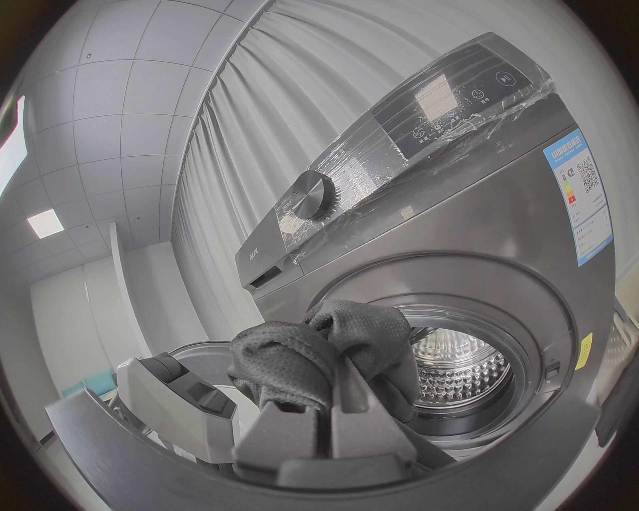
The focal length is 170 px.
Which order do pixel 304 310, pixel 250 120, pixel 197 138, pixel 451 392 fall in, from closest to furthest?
pixel 304 310 < pixel 451 392 < pixel 250 120 < pixel 197 138

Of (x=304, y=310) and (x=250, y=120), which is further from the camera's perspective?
(x=250, y=120)

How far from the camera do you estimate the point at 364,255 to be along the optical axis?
0.634ft

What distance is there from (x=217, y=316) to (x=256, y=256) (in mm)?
2495

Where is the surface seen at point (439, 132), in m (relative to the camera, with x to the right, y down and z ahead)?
(0.102, -0.104, 0.109)

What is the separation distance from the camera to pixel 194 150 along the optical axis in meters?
1.66

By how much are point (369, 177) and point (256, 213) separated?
107.1cm

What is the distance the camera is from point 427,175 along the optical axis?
13.0 cm

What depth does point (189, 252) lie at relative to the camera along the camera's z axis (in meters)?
2.50

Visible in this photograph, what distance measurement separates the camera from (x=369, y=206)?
0.560 ft

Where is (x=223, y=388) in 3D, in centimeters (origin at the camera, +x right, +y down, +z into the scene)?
(-19.0, 26.5, 26.0)

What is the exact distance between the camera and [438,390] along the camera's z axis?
38.7 centimetres

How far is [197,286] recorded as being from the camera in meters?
2.59

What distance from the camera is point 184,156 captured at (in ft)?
6.16

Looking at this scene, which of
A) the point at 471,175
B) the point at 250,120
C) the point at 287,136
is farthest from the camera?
the point at 250,120

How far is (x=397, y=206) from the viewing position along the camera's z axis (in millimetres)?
155

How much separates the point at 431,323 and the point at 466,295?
2.02 inches

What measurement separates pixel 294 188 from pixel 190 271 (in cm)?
343.8

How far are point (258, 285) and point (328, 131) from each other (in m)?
0.78

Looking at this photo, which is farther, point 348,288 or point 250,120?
point 250,120

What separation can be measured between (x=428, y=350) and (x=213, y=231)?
1.94 meters

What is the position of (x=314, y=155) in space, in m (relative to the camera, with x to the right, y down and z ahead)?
(-0.027, -0.483, 0.770)

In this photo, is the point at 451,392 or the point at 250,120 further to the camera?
the point at 250,120
